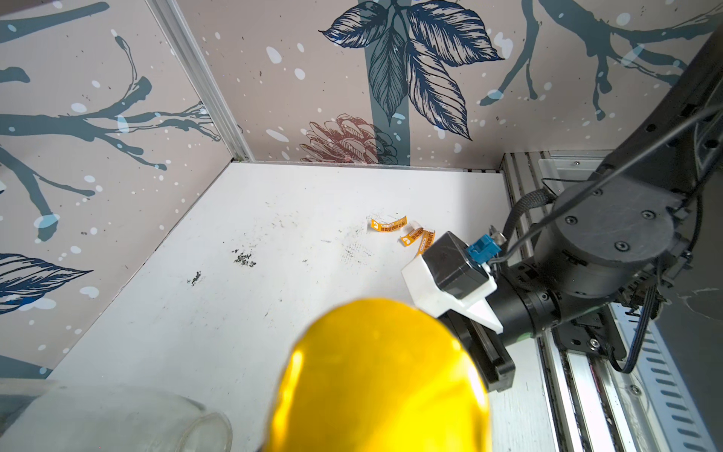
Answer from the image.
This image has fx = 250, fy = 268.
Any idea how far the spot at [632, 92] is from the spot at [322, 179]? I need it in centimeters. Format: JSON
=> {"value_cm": 62.0}
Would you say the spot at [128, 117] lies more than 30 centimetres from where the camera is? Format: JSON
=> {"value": true}
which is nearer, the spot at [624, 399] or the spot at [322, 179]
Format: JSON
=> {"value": "spot at [624, 399]"}
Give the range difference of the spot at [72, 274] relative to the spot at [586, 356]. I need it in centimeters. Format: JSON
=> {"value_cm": 12.6}
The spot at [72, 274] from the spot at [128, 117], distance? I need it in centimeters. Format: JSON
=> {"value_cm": 29.3}
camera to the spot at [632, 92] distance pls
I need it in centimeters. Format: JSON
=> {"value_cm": 45.7}
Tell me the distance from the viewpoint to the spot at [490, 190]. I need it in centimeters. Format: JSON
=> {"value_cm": 52.4}
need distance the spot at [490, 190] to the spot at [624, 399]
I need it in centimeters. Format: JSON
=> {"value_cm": 34.5}
